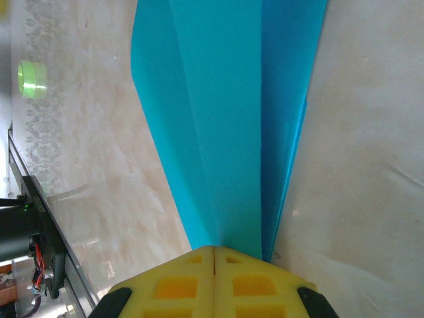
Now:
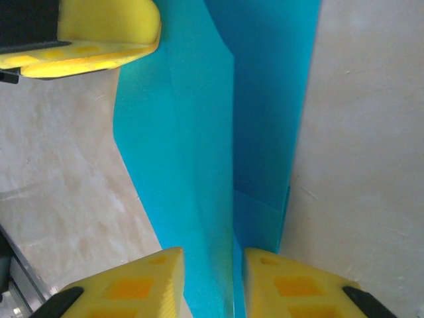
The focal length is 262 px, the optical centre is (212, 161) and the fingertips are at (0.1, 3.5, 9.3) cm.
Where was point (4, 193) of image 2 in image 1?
[59, 194]
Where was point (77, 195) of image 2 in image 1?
[118, 193]
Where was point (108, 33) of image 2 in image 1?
out of view
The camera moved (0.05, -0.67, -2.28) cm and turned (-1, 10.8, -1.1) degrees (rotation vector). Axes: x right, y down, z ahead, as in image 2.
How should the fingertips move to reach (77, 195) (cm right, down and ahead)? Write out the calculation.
In image 1: (118, 193)
Lens distortion: small
Corrected for the turn = (118, 193) rotated by (1, -10.8, 1.1) degrees = (57, 189)
Shift in x = 57 - 77 = -20 px
Pixels from centre = 57 - 212 = -155 px
Depth = (focal length * move right - pixels from centre * move ahead) / shift = (262 * 0.05 - (-155) * (-2.28)) / (-20) = (13.1 - 353.4) / (-20) = -340.3 / (-20) = 17.0 cm
Right of the camera = (x - centre x) * depth / focal length = (77 - 212) * 17.0 / 262 = -8.8 cm
Down from the camera = (y - centre y) * depth / focal length = (195 - 161) * 17.0 / 262 = 2.2 cm
From the fingertips = (right, down, depth) - fingertips = (-8.8, 2.2, 17.0) - (0.1, 3.5, 9.3) = (-8.9, -1.3, 7.7) cm
Is that point where the fingertips would close? no
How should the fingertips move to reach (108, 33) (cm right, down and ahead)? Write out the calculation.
In image 1: out of view, so can't triangulate
Depth by eye ~ 9.1 cm
Right of the camera = (x - centre x) * depth / focal length = (108 - 212) * 9.1 / 262 = -3.6 cm
Down from the camera = (y - centre y) * depth / focal length = (33 - 161) * 9.1 / 262 = -4.4 cm
From the fingertips = (right, down, depth) - fingertips = (-3.6, -4.4, 9.1) - (0.1, 3.5, 9.3) = (-3.7, -7.9, -0.2) cm
Is that point where the fingertips would close? no
